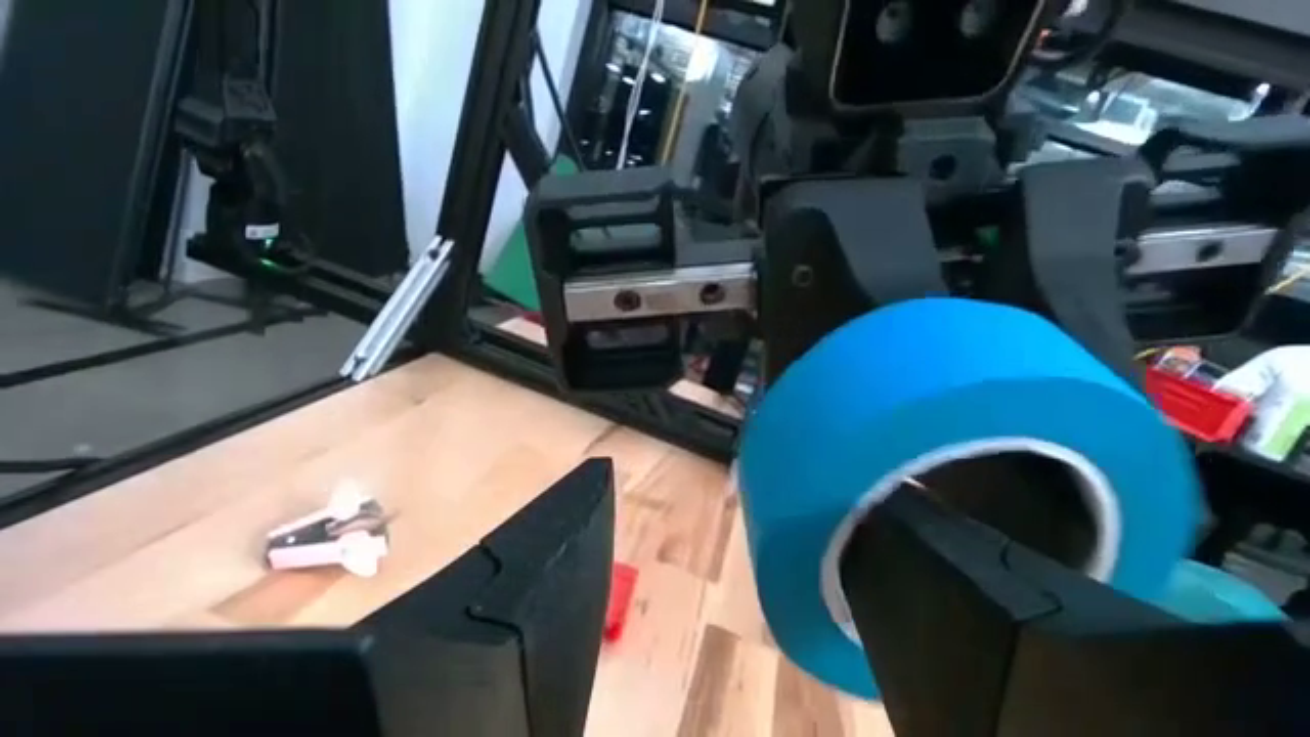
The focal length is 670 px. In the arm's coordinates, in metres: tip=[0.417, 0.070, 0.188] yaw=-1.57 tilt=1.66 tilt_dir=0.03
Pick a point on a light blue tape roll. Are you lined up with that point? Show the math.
Light blue tape roll: pixel (938, 375)
Where the gripper would land if lowered vertically: (728, 481)
Gap right in the picture ≈ 0.016 m
Gap up in the picture ≈ -0.021 m, ignoring height (the point only appears above the landing spot because of the viewpoint)
Picture right, in the arm's axes = (cos(yaw), sin(yaw)) = (cos(-1.57), sin(-1.57)) = (0.001, -1.000)
Picture up, in the arm's axes = (-sin(yaw), cos(yaw)) = (1.000, 0.001)
Move = gap right * picture right + gap up * picture up = 0.016 * (0.001, -1.000) + (-0.021) * (1.000, 0.001) = (-0.021, -0.016) m
Goal = tip + move = (0.417, 0.070) + (-0.021, -0.016) = (0.396, 0.054) m
Length of the move = sqrt((-0.021)^2 + (-0.016)^2) = 0.026 m
Lined up (within 0.02 m)? 0.026 >= 0.02, so no
